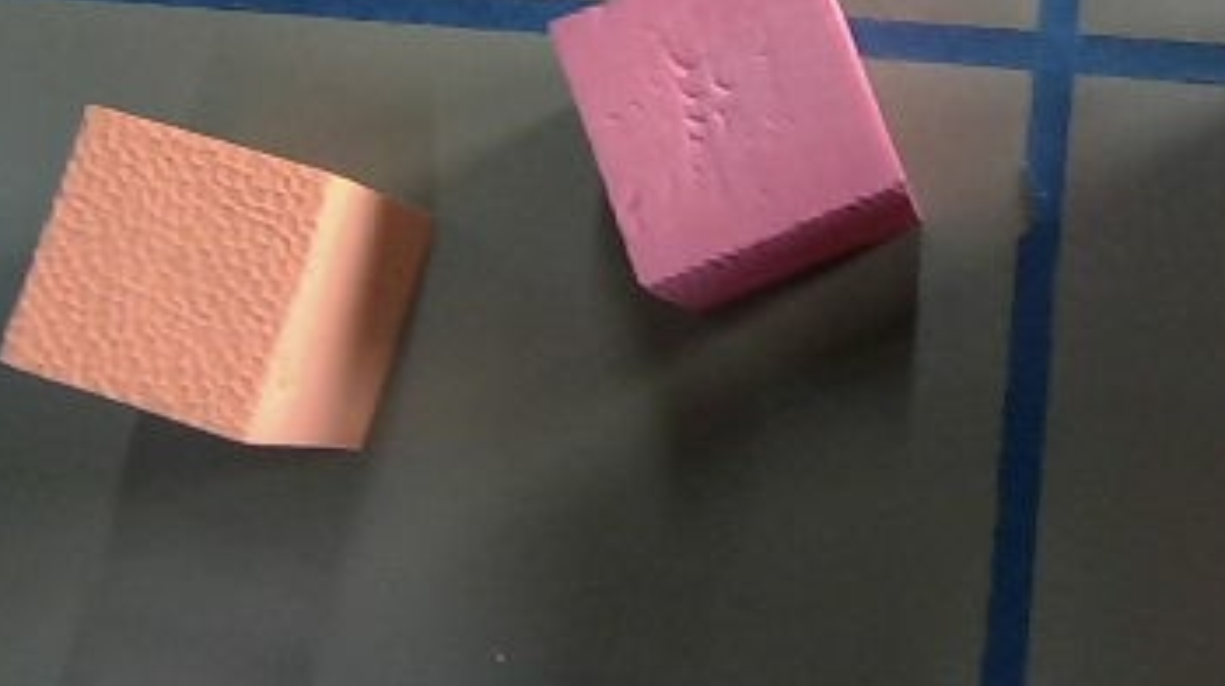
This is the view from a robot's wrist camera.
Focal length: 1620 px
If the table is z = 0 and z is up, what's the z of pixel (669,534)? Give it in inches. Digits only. 0.0
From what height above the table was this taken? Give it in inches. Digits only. 15.3
